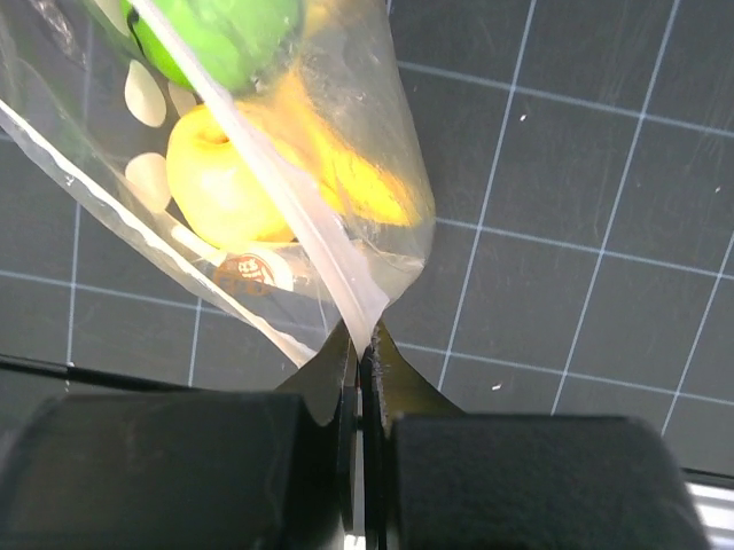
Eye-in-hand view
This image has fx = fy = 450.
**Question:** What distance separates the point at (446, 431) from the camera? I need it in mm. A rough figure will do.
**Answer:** 33mm

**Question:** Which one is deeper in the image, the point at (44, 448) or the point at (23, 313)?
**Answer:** the point at (23, 313)

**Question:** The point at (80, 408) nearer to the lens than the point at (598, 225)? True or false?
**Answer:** true

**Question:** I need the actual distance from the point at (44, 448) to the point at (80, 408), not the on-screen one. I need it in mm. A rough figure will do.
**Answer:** 3mm

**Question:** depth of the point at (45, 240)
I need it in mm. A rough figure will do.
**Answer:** 358mm

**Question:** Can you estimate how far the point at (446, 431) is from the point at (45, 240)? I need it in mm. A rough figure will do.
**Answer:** 422mm

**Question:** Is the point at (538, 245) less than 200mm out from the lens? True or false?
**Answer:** false

